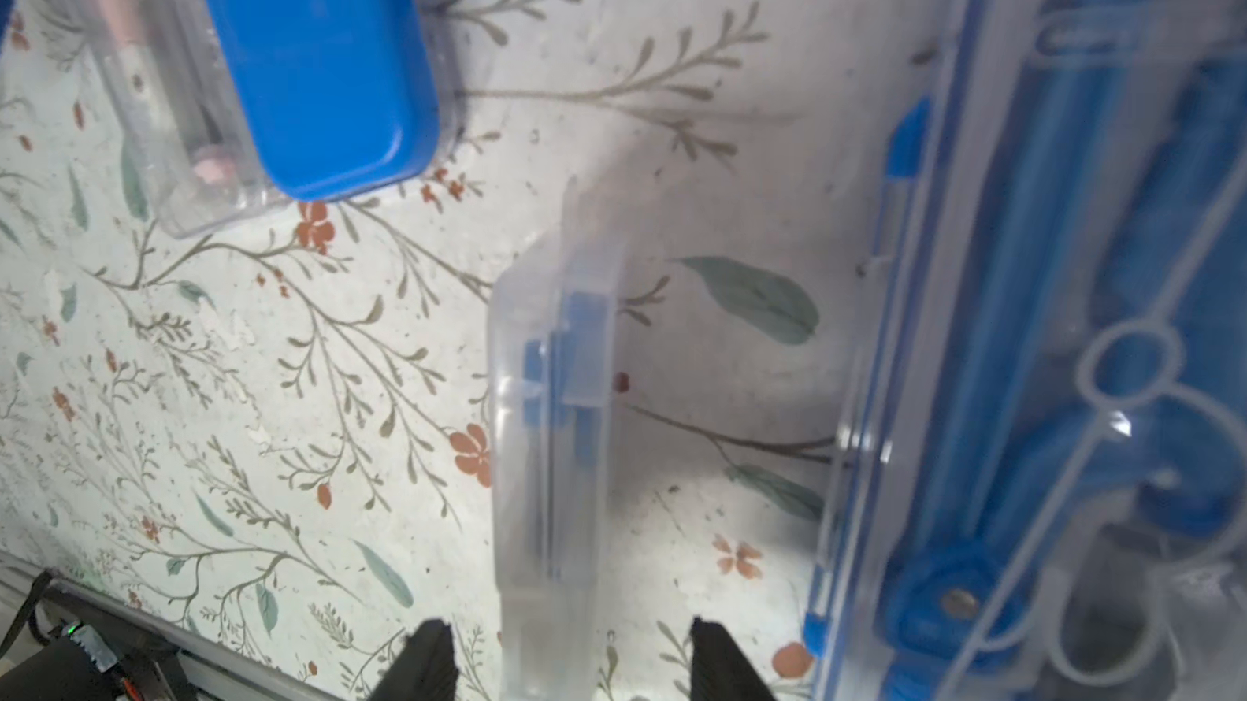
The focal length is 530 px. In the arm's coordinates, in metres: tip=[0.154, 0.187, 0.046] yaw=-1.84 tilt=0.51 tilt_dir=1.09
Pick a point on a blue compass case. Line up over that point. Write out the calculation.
Blue compass case: at (1091, 381)
Spot straight below the gripper: (650, 531)
Gap right in the picture ≈ 0.062 m
Gap up in the picture ≈ 0.054 m
Picture right, in the arm's axes = (cos(yaw), sin(yaw)) = (cos(-1.84), sin(-1.84)) = (-0.266, -0.964)
Picture up, in the arm's axes = (-sin(yaw), cos(yaw)) = (0.964, -0.266)
Move = gap right · picture right + gap up · picture up = 0.062 · (-0.266, -0.964) + 0.054 · (0.964, -0.266) = (0.036, -0.074) m
Goal = tip + move = (0.154, 0.187) + (0.036, -0.074) = (0.190, 0.113) m
Length of the move = √(0.036² + (-0.074)²) = 0.082 m
Lined up before moving (within 0.02 m)? 0.082 ≥ 0.02, so no
